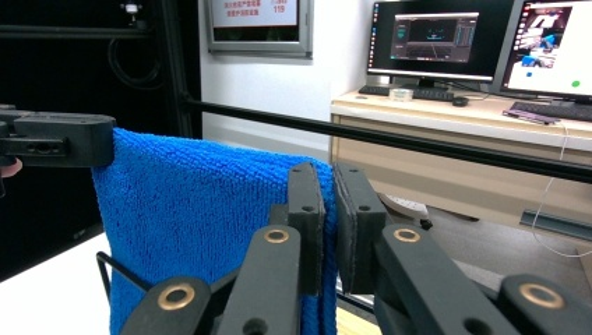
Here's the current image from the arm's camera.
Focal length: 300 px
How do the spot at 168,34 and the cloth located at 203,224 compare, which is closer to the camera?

the cloth located at 203,224

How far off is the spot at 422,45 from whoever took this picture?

1.48 m

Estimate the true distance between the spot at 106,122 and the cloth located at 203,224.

0.07 m

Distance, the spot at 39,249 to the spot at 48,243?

0.03 m

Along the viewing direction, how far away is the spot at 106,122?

0.16 m

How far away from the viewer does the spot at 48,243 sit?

1.37 m

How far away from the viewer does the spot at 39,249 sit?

1.34 m

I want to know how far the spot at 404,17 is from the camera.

1.48 m

